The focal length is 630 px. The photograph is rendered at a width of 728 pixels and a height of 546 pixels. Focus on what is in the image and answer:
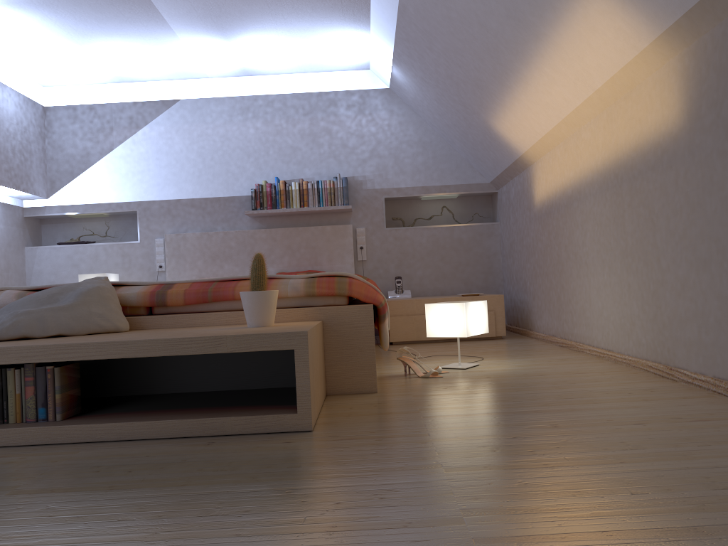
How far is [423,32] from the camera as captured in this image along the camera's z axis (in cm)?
404

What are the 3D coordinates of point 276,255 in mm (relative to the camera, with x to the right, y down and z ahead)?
(-767, -152, 5507)

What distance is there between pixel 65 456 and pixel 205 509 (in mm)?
716

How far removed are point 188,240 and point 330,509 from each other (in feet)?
15.1

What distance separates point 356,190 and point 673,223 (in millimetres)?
3452

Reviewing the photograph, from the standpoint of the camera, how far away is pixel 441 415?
6.73ft

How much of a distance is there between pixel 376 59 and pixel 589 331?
118 inches

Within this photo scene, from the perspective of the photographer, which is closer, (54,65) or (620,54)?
(620,54)

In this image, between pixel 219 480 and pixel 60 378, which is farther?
pixel 60 378

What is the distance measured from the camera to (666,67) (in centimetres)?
245

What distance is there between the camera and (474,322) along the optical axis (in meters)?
3.14

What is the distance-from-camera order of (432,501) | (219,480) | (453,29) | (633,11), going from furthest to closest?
(453,29) > (633,11) > (219,480) > (432,501)

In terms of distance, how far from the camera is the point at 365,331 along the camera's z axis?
8.41ft

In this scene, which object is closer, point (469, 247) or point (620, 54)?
point (620, 54)

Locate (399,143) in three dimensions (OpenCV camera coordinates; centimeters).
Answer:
(32, -115, 563)

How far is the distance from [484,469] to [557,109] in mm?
2559

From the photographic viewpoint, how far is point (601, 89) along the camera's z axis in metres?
2.97

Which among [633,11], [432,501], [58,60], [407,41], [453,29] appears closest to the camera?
[432,501]

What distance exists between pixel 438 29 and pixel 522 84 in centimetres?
67

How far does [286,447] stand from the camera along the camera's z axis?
5.69ft

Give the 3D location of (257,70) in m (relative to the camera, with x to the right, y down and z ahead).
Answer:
(-0.93, -1.77, 5.52)

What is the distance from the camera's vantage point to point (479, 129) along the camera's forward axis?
4690 mm

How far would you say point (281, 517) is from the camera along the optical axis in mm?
1195
